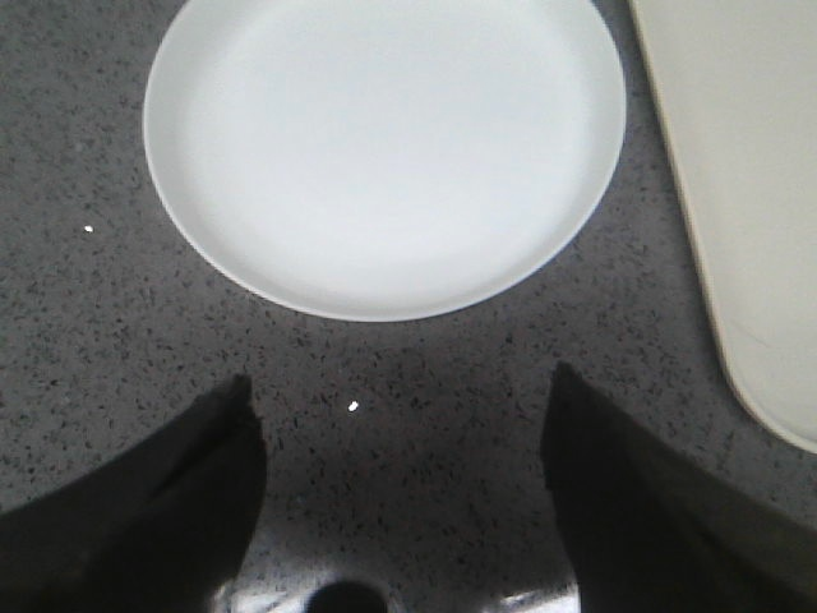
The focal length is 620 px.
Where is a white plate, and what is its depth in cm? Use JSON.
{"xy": [384, 142], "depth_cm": 25.7}
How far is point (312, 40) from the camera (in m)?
0.274
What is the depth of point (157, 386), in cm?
22.7
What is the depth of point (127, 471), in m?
0.080
